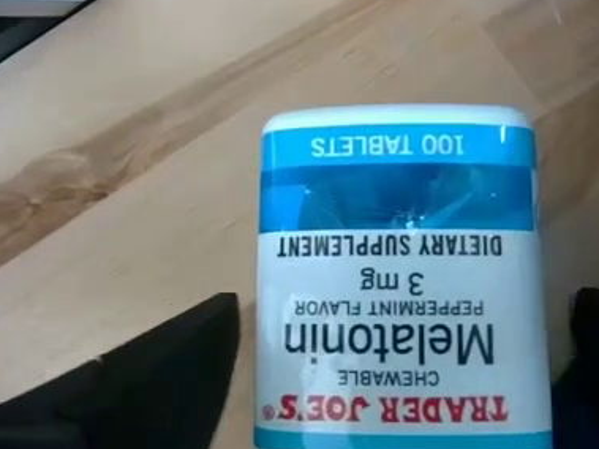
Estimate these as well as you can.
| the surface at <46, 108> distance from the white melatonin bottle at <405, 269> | 11.9 centimetres. |
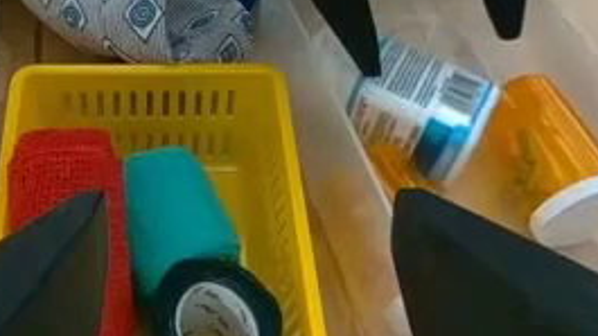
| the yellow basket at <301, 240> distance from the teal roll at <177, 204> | 5.1 centimetres. |
